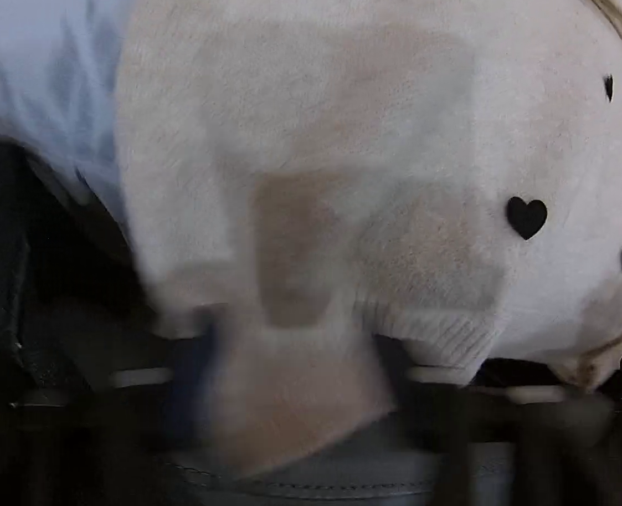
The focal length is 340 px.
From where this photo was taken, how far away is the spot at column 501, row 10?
10.4 centimetres
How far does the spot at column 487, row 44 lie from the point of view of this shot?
11.0 centimetres
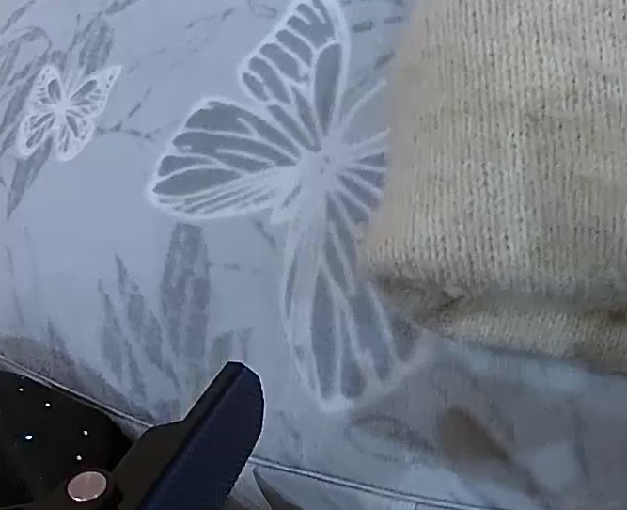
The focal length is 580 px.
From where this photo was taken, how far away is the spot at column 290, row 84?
21.7 centimetres
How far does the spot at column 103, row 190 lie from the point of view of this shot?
23.5 centimetres
